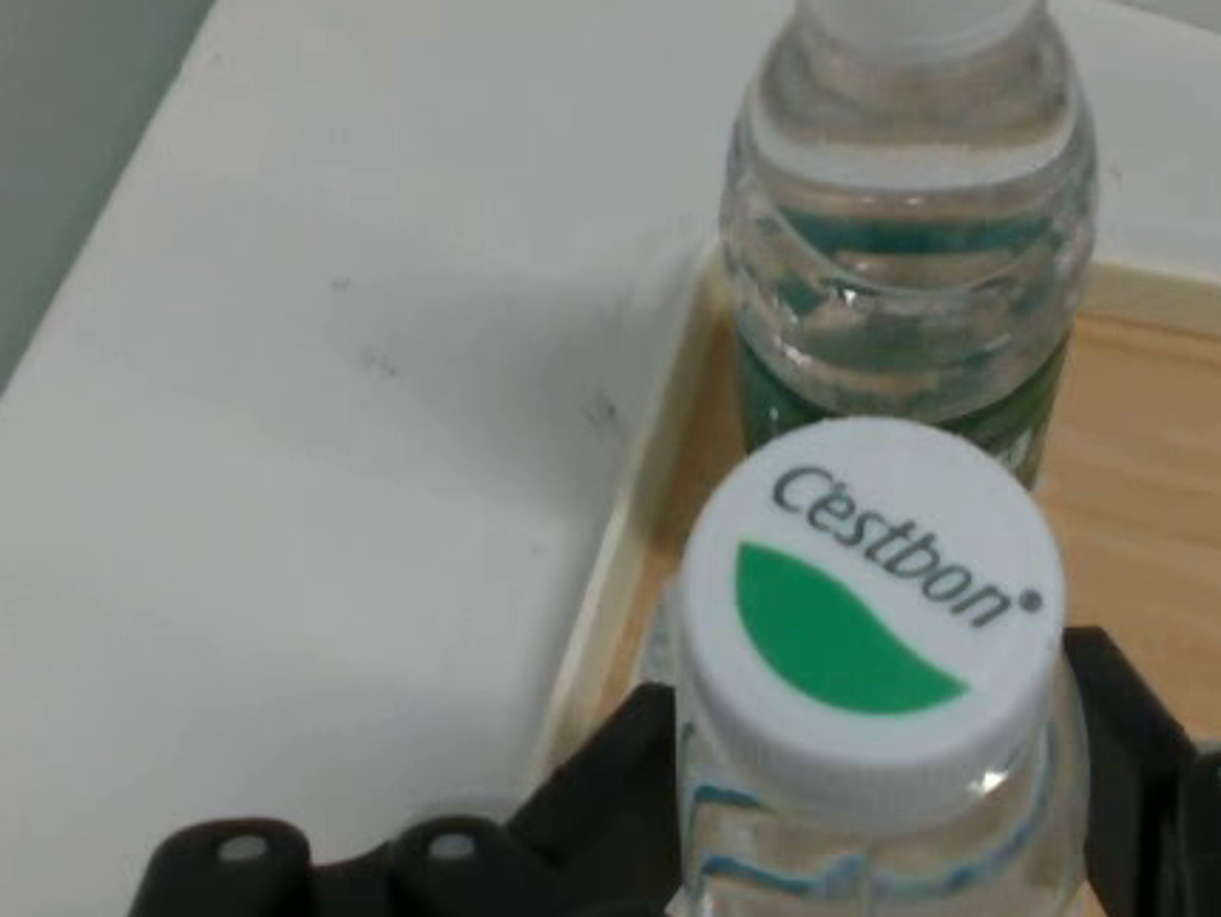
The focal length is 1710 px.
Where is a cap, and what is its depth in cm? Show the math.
Location: (870, 580)
Edges: (682, 571), (1055, 669)
Apparent size = √((1055 − 682)² + (669 − 571)²) = 386 px
Real size ≈ 3.5 cm
Depth = focal length × real size / apparent size = 1710 × 3.5 / 386 = 15.5 cm
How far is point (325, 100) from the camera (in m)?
0.45
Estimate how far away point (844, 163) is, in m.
0.24
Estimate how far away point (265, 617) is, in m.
0.39
